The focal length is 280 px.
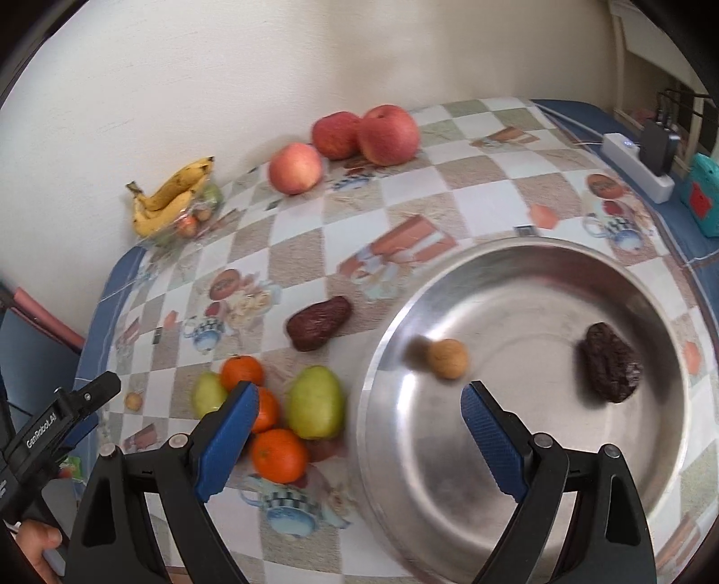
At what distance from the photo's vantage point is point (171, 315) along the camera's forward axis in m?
0.312

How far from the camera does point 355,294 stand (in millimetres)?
230

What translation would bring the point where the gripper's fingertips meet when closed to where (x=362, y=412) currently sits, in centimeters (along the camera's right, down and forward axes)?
(0.1, 2.3, 2.1)

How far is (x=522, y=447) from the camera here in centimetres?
6.5

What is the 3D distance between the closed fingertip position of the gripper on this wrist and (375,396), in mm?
35

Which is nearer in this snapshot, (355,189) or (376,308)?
(376,308)

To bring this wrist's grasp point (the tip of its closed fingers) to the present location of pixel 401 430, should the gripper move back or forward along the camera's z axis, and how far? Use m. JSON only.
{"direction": "forward", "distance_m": 0.032}

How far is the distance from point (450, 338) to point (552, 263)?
0.317ft

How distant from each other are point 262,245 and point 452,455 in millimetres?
281

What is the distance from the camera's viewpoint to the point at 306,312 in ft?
0.669

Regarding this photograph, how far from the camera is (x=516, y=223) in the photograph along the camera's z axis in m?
0.206

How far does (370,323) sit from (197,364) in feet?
0.635

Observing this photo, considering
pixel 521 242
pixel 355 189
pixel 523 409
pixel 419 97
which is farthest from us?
pixel 419 97

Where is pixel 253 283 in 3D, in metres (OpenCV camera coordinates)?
(-0.112, -0.027, 0.280)

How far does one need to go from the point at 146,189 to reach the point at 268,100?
13.32 inches

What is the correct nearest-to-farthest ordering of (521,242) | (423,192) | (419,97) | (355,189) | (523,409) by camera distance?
1. (523,409)
2. (521,242)
3. (423,192)
4. (355,189)
5. (419,97)

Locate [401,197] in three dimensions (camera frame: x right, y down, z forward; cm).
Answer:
(4.4, -11.3, 26.1)

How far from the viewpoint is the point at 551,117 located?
0.885 feet

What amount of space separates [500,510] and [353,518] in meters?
0.095

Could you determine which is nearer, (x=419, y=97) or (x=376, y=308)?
(x=376, y=308)

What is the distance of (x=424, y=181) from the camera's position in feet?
0.866

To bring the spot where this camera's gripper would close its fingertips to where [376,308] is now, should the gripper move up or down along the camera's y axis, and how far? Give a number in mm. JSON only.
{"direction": "up", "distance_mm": 37}

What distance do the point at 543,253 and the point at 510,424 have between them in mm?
141

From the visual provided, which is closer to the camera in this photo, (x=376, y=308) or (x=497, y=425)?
(x=497, y=425)

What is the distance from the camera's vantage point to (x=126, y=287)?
1.463 feet

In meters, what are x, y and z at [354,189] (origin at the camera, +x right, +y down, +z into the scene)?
(-0.005, -0.137, 0.297)

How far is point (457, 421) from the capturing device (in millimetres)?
158
